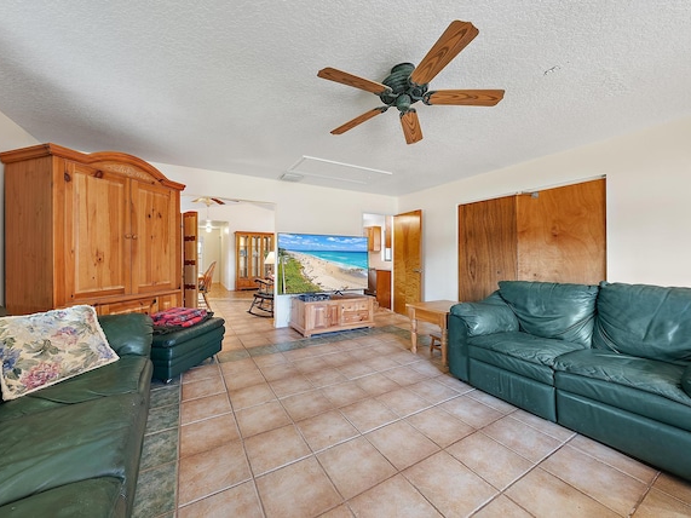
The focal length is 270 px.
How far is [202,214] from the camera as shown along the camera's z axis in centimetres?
840

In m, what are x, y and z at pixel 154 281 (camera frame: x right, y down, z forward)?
(-2.14, 0.25, 2.92)

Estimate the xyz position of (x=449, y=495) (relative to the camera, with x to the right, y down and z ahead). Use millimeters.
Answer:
(517, 1189, 1393)

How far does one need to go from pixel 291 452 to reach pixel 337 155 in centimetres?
300

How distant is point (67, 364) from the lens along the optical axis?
1.48m

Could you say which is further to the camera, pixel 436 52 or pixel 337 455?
pixel 337 455

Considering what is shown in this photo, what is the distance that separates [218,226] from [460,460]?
9774 mm

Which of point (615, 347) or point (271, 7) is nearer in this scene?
point (271, 7)

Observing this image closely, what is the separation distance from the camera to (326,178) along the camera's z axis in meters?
4.29

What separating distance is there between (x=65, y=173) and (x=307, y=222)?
119 inches

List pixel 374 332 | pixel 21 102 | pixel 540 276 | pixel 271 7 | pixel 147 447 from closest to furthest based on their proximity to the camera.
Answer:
1. pixel 271 7
2. pixel 147 447
3. pixel 21 102
4. pixel 540 276
5. pixel 374 332

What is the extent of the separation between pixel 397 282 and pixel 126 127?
15.8 feet

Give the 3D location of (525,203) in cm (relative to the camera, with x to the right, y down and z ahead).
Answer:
(237, -73, 372)

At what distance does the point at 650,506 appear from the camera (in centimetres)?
138

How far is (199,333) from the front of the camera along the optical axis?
269 centimetres

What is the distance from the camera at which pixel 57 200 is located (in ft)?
6.82

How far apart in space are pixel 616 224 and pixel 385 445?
10.7 feet

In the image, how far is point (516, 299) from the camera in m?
2.84

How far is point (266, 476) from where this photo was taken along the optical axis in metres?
1.46

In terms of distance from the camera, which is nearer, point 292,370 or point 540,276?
point 292,370

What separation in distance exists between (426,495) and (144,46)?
115 inches

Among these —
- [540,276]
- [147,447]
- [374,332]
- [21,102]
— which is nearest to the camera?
[147,447]

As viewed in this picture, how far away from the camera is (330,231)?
489 centimetres
